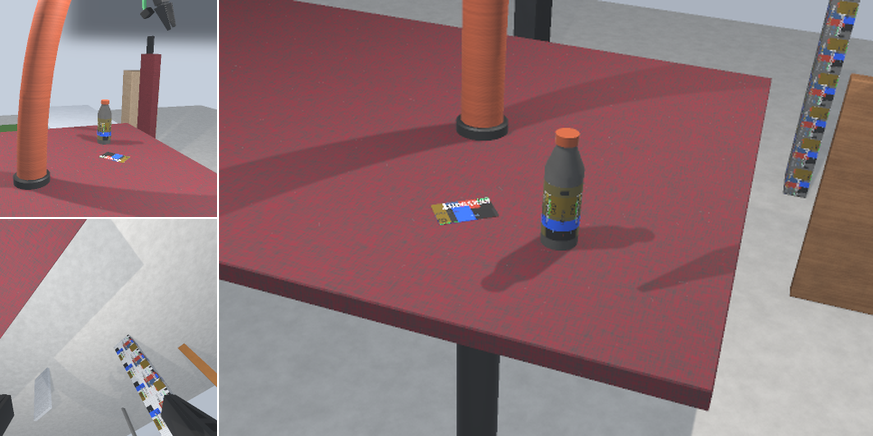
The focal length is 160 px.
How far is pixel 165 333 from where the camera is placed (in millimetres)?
2187

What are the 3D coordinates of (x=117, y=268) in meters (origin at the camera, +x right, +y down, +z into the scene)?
(0.058, -0.507, 1.446)

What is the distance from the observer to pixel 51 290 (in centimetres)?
133.3

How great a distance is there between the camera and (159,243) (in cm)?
146.4

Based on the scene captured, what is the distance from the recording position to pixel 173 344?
2.377 meters

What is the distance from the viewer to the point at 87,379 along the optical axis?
87.41 inches

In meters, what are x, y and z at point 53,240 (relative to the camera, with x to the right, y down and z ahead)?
(-0.135, -0.207, 0.377)

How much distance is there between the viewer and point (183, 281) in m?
1.786

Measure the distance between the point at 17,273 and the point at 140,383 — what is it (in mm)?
1446

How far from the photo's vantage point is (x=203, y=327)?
7.741 feet

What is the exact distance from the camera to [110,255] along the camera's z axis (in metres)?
1.362

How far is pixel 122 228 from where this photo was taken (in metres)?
1.286

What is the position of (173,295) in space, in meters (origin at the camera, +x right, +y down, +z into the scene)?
(0.668, -0.329, 1.851)
